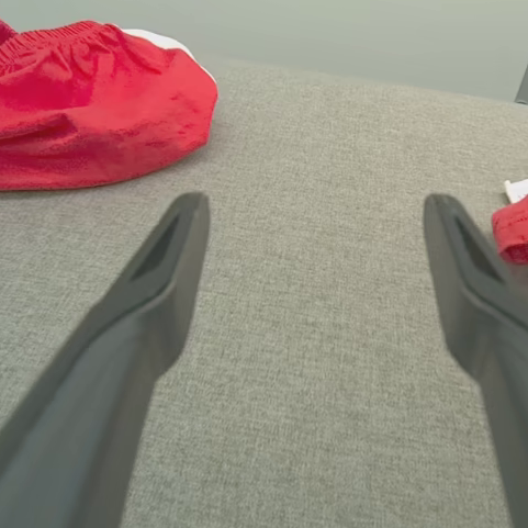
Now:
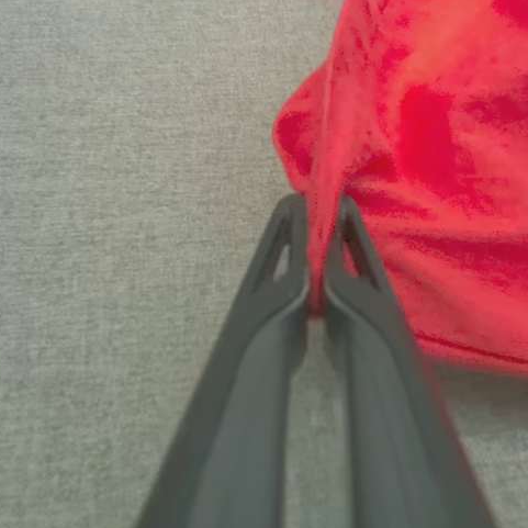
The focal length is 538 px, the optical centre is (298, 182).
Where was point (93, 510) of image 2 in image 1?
[408, 413]
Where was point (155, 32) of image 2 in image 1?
[416, 169]
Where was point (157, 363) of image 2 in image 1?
[437, 353]
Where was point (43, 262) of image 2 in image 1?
[370, 287]
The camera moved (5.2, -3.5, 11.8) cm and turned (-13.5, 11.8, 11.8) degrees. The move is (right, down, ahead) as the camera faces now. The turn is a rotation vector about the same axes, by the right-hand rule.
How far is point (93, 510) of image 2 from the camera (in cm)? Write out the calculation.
Match in image 1: (408, 413)
Lens distortion: too large to triangulate
Depth ~ 10.7 cm
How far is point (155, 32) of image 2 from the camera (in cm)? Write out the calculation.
Match in image 1: (416, 169)
Lens distortion: small
With the camera's turn undone = (416, 169) rotated by (13.5, -11.8, -11.8) degrees = (287, 28)
Parallax in x = 287 - 155 = 132 px
Pixels from centre = 287 - 298 = -11 px
Depth = (focal length * move right - pixels from centre * move ahead) / parallax = (538 * 5.2 - (-11) * 11.8) / 132 = (2797.6 - (-129.8)) / 132 = 2927.4 / 132 = 22.2 cm
